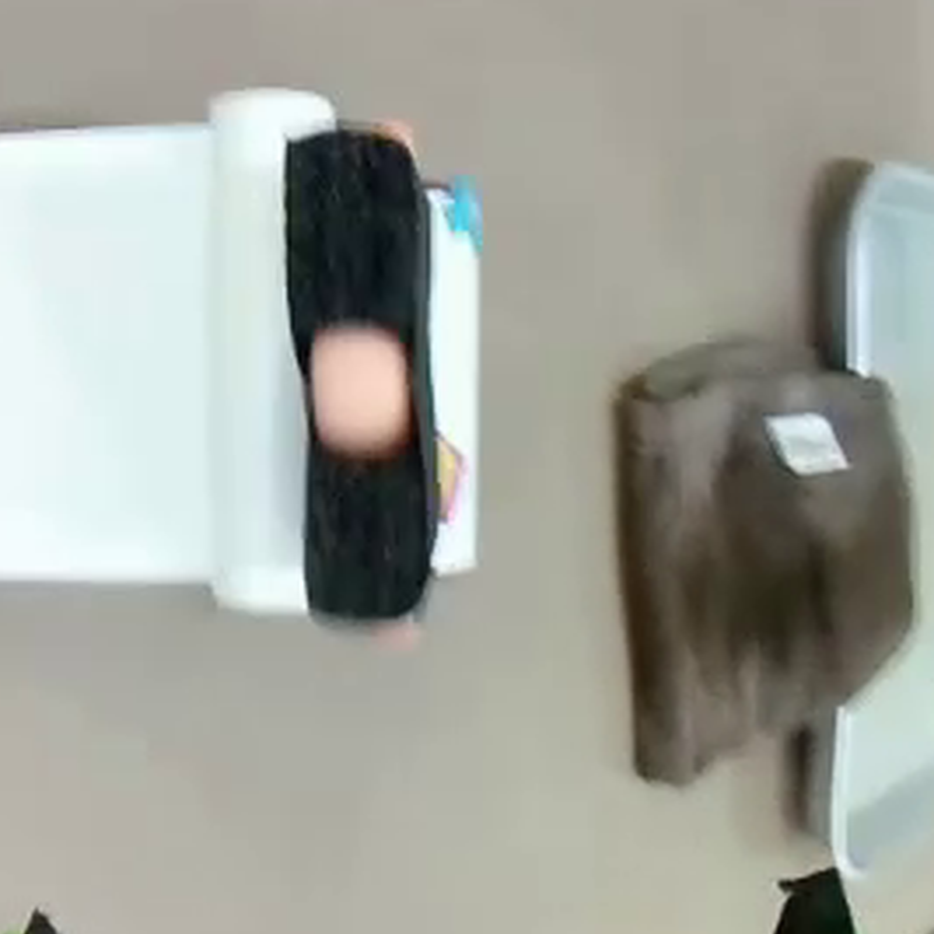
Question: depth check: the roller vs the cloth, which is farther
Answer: cloth

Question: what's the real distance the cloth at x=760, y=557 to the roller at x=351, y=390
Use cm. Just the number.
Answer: 34.5

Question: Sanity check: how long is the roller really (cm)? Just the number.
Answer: 7.8

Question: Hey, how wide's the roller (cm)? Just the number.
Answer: 2.0

